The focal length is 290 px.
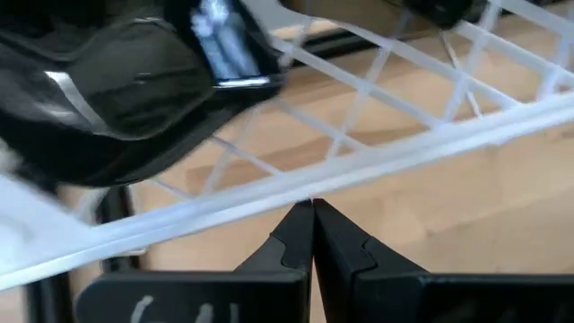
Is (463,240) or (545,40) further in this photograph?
(545,40)

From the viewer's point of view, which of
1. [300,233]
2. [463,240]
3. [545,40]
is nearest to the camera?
[300,233]

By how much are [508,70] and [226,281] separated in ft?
1.22

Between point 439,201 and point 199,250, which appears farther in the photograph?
point 439,201

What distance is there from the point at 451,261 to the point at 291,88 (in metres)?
0.21

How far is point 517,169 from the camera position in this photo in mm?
273

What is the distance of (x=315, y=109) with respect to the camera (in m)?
0.28

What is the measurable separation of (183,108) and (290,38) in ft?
0.71

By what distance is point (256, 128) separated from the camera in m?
0.27

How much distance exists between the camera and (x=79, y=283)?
21.9 cm

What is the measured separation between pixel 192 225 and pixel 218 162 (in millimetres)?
160

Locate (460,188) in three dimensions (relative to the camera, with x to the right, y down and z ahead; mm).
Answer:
(157, 22, 265)

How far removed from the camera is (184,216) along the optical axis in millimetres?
100

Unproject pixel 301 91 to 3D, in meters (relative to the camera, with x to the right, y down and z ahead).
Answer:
(0.012, -0.071, 0.279)

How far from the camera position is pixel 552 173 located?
0.27 meters

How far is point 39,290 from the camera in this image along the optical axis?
0.21 m

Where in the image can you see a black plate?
(117, 90)

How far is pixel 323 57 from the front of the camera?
11.19 inches
